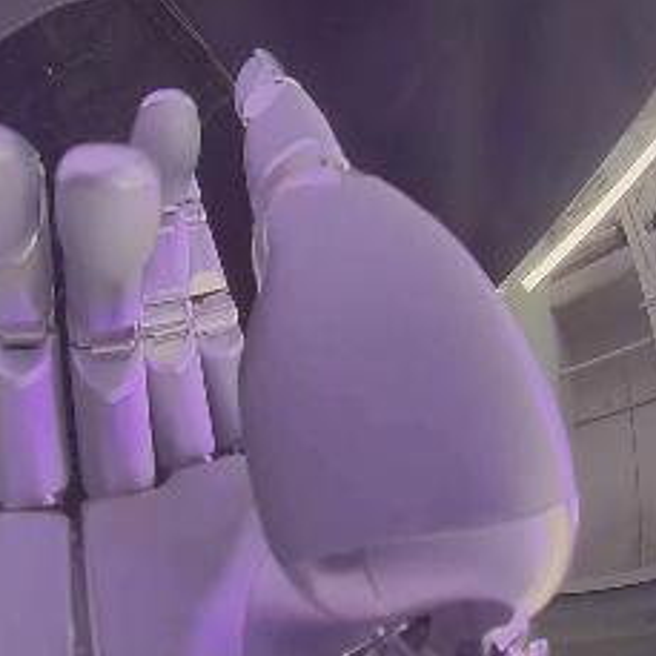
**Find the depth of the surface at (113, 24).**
23.0 inches.

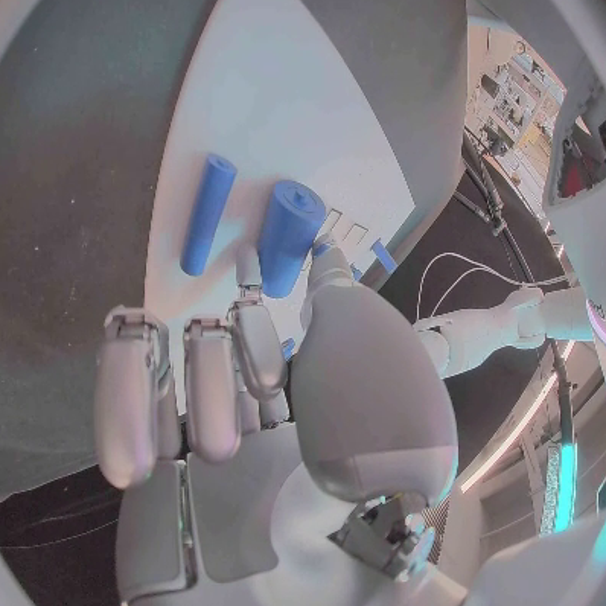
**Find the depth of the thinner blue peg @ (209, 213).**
3.2 inches.

